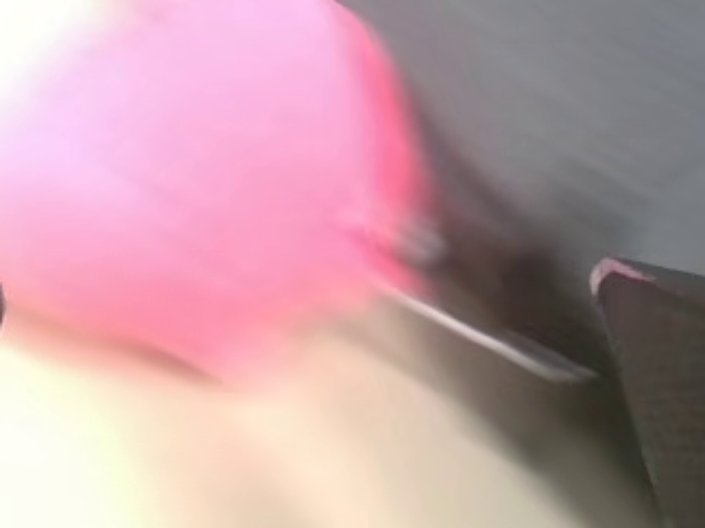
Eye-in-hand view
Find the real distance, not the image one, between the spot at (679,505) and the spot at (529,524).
Approximately 4.3 inches.
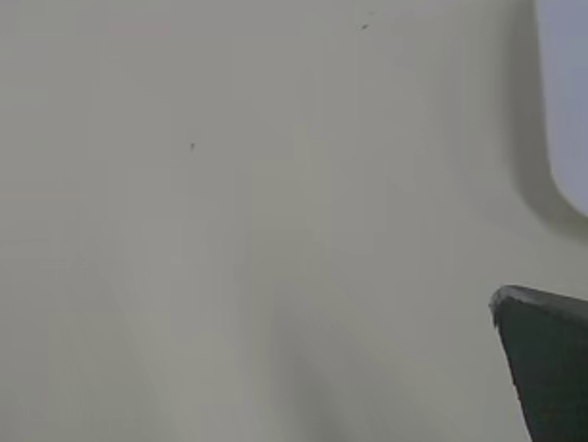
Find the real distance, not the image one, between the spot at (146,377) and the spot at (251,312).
Approximately 1.3 inches.
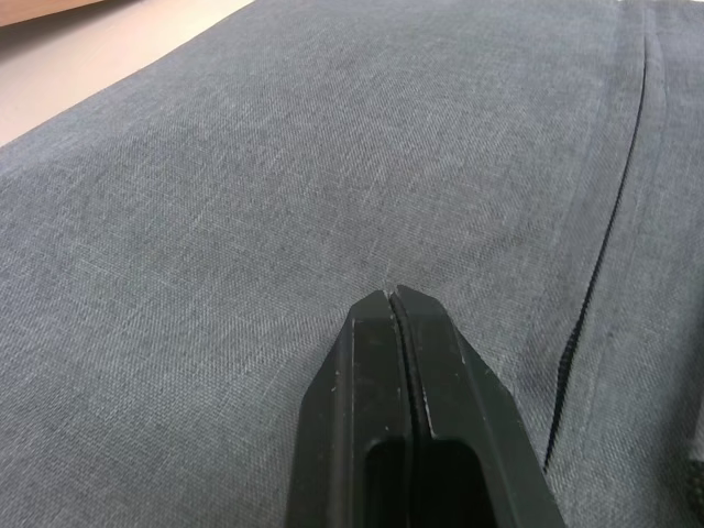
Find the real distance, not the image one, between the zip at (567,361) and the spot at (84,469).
Approximately 3.8 inches.
